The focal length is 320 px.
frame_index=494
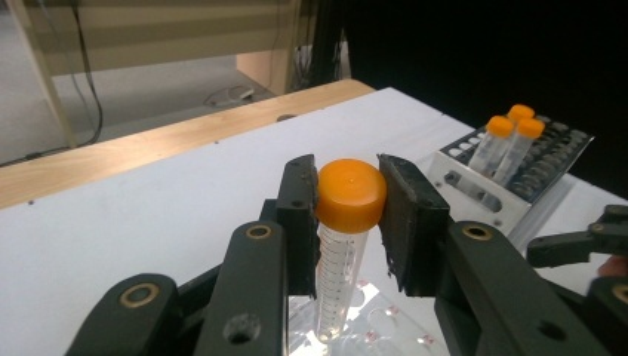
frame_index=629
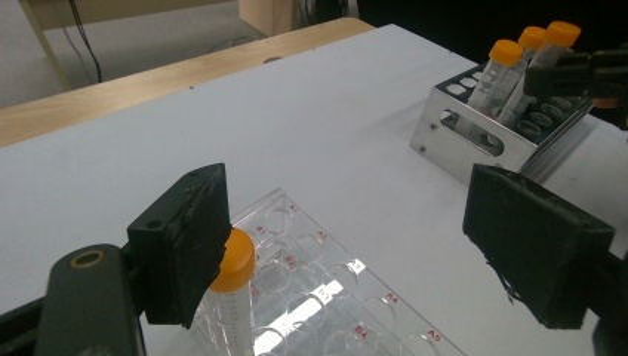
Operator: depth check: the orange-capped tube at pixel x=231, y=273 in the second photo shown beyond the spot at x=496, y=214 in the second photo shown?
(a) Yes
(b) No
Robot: a
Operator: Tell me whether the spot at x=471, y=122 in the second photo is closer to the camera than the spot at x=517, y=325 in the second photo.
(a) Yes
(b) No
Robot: b
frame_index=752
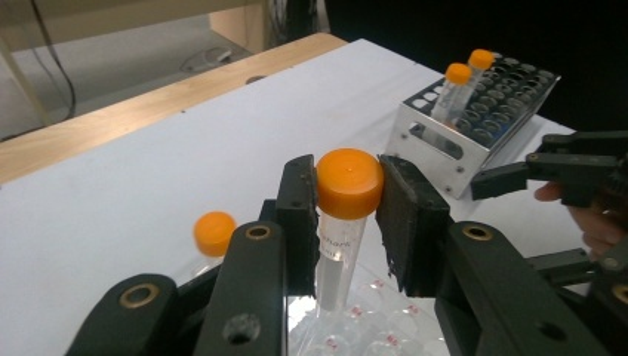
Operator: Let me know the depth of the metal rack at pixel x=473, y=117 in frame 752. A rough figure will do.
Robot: 1 foot
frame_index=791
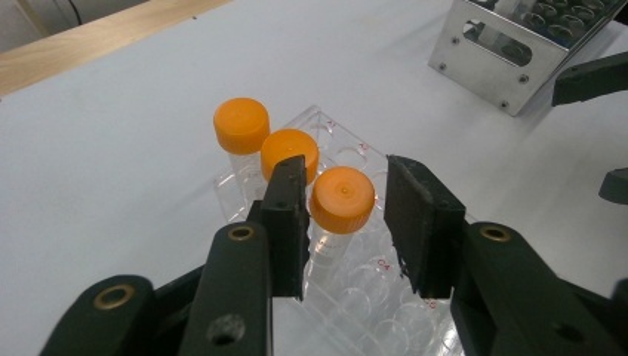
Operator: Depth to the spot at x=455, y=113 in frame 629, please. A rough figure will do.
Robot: 1 foot
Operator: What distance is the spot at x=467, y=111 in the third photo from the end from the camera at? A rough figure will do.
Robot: 1 foot
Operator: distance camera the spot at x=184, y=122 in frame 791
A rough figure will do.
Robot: 1 foot
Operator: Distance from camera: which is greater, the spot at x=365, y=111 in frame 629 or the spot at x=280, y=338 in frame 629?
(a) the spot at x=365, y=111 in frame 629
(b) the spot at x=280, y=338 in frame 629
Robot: a
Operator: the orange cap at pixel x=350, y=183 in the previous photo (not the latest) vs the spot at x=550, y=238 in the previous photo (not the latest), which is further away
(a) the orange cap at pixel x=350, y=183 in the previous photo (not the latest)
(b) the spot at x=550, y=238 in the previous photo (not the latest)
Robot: b
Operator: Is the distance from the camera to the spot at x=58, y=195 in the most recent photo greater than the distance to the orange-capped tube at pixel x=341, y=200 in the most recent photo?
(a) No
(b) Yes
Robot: b
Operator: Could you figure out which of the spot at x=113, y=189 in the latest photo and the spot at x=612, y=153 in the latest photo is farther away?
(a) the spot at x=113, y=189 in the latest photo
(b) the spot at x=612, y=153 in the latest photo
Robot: b
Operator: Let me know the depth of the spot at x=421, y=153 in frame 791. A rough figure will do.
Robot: 1 foot
